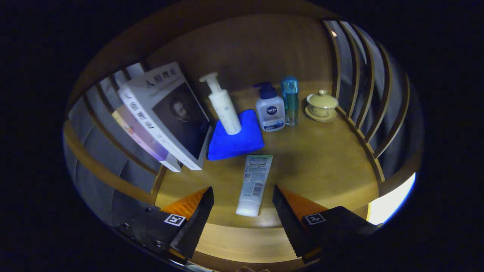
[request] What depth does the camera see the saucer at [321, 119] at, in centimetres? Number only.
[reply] 26.4
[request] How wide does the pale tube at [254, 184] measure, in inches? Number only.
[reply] 1.5
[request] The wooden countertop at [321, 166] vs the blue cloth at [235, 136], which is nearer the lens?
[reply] wooden countertop
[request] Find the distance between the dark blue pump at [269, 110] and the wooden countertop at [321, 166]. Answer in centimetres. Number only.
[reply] 16.6
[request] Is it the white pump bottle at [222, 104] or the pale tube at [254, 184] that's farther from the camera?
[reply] white pump bottle
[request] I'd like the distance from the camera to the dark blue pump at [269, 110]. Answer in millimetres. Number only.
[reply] 247
